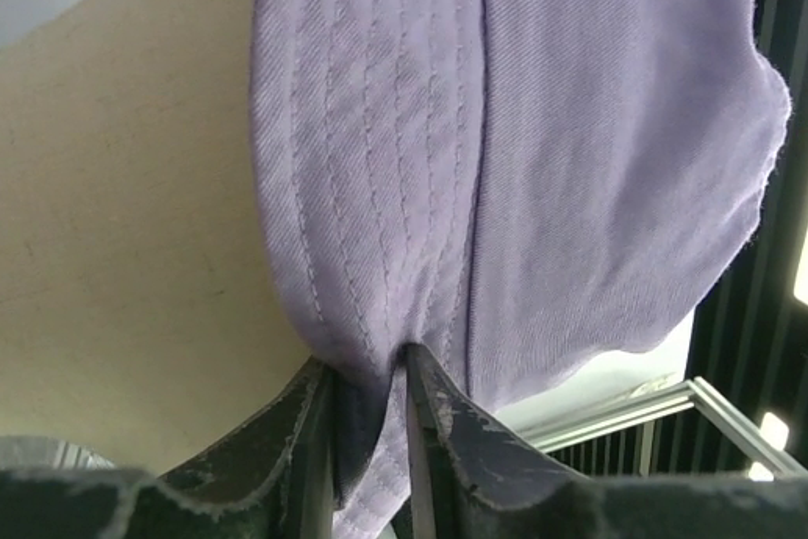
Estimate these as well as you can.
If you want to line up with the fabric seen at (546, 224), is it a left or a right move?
Easy: right.
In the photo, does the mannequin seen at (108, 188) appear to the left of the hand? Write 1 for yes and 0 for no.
1
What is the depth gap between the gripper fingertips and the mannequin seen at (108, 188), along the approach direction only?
1.2 in forward.
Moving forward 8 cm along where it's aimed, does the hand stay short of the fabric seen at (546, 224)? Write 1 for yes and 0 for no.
0
